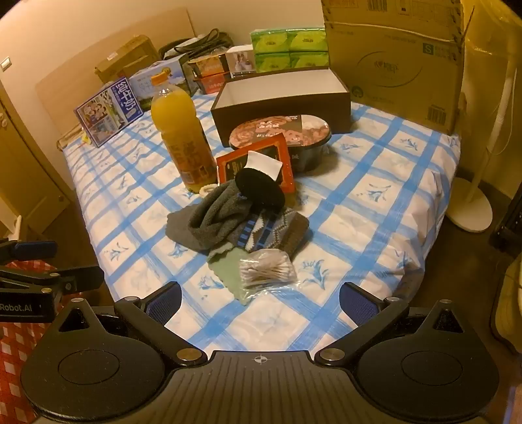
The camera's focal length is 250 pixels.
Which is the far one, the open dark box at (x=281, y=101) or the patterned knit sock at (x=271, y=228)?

the open dark box

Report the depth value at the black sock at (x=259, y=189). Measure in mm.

376 mm

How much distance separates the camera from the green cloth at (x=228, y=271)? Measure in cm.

39.0 cm

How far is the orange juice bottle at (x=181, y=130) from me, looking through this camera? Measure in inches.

16.9 in

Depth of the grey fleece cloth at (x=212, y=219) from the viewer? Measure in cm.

39.1 cm

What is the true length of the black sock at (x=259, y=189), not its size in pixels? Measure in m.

0.090 m

